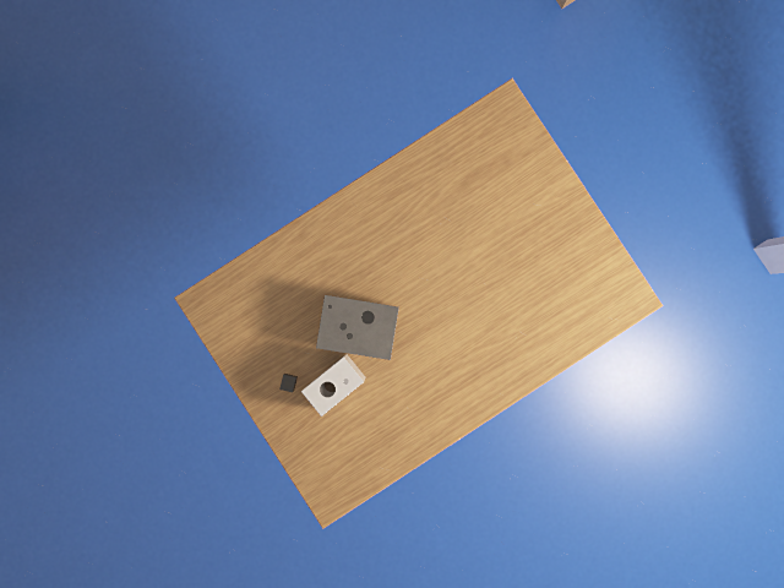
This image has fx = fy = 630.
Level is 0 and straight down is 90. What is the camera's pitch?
89 degrees.
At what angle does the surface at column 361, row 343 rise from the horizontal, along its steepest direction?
0 degrees.
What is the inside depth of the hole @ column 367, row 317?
1.1 cm.
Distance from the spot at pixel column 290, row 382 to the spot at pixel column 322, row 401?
8.5 cm.
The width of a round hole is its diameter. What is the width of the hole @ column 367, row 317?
2.4 cm.
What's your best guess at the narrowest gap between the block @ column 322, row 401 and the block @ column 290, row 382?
2.1 cm.
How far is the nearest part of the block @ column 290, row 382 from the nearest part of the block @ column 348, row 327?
6.9 cm.
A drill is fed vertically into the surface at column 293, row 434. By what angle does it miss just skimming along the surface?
90 degrees.
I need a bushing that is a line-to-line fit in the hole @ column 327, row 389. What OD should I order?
2.8 cm.
